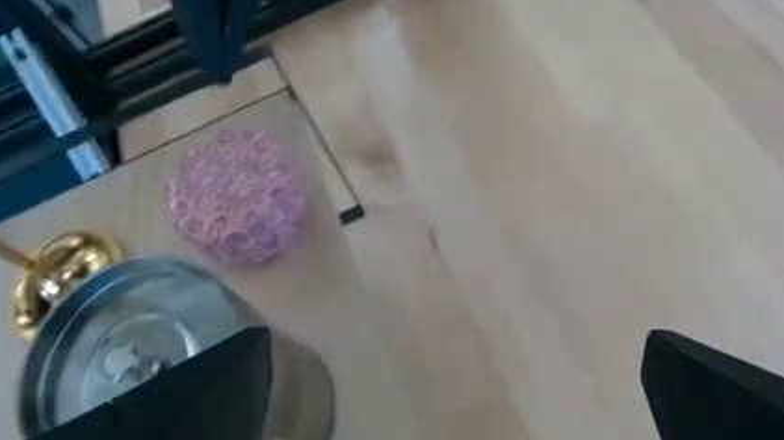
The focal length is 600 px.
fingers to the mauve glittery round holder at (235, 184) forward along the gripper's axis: 17.3 cm.
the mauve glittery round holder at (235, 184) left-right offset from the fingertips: Left by 9.0 cm.
